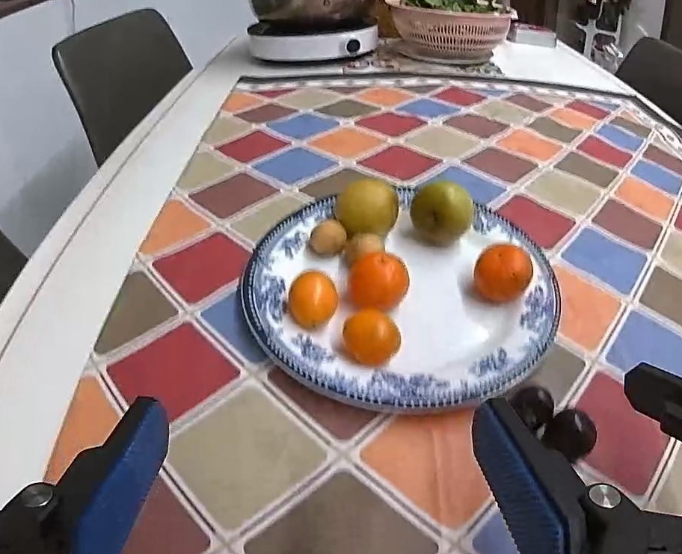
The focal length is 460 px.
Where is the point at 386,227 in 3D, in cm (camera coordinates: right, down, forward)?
(3.5, -3.7, 34.5)

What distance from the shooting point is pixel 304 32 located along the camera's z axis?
72.4 centimetres

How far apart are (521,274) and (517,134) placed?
312 millimetres

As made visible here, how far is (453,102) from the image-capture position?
60.5 cm

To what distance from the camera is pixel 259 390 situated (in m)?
0.261

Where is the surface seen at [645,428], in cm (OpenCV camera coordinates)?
(18.7, 9.1, 22.4)

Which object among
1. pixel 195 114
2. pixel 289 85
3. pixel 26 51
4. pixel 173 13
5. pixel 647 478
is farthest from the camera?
pixel 173 13

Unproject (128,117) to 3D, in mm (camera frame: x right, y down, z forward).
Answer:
(-406, -310, 782)

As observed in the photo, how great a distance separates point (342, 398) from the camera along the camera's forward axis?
241 mm

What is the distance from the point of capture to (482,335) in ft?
0.933

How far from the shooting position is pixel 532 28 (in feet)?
3.140

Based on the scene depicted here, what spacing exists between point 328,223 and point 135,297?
157 millimetres

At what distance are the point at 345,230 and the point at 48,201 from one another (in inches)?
40.98

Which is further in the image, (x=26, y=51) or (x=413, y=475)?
(x=26, y=51)

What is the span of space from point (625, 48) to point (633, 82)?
4.523 feet

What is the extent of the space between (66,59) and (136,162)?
39.2cm

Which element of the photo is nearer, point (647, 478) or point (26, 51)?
point (647, 478)

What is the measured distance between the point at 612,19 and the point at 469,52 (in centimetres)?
161.8

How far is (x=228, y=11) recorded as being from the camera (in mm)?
1719

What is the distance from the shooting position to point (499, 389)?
0.241 meters

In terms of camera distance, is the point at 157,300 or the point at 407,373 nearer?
the point at 407,373

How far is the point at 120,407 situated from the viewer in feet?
0.822

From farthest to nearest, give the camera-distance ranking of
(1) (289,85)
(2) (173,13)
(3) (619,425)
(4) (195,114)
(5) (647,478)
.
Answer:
(2) (173,13) > (1) (289,85) > (4) (195,114) > (3) (619,425) > (5) (647,478)
